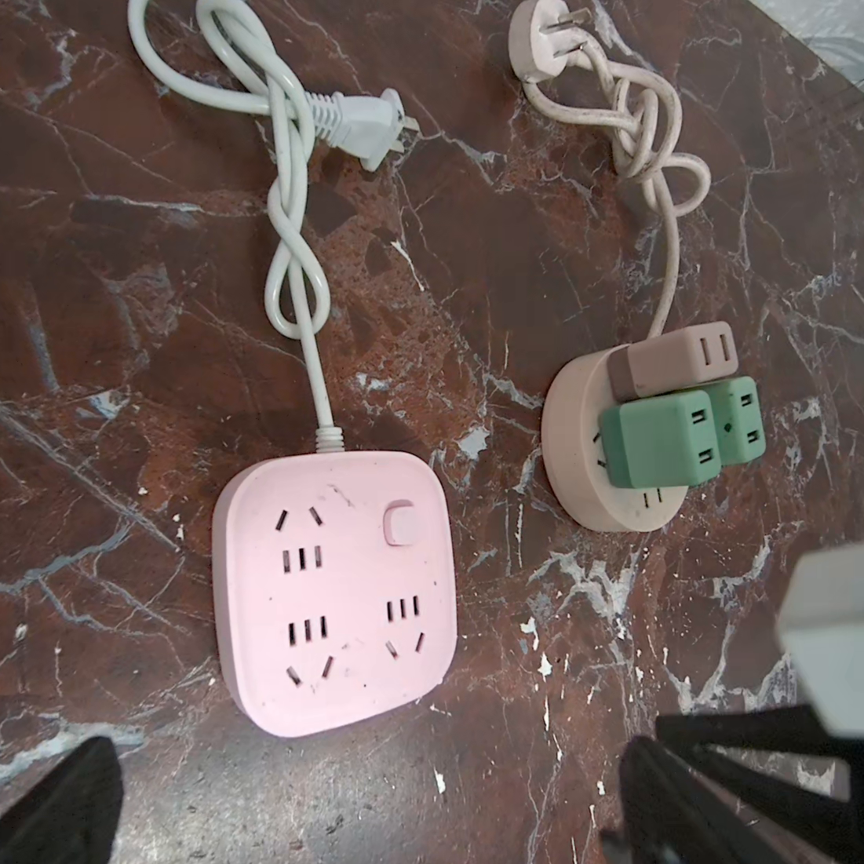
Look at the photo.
To reach the round beige power strip at (x=609, y=508) from the image centre, should the gripper move towards or away from the image's right edge? towards
Looking through the wrist camera, on which side of the gripper would you not find the round beige power strip at (x=609, y=508): right or left? left
